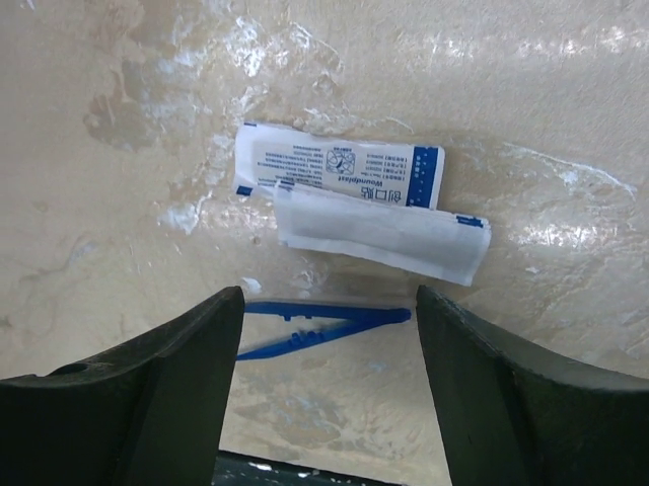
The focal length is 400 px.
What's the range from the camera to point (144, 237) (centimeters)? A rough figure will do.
20

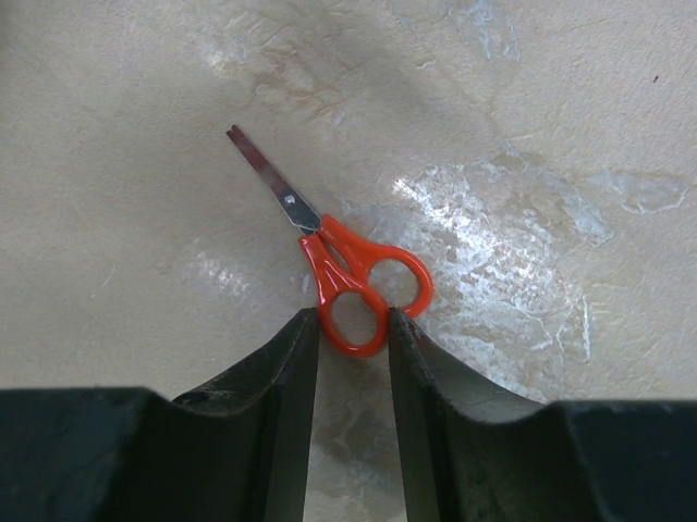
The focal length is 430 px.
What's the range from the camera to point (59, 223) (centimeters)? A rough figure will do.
16

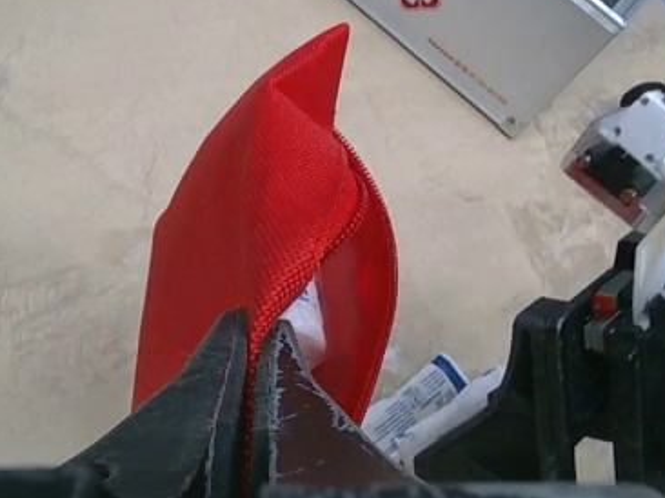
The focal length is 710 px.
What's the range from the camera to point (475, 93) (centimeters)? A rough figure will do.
52

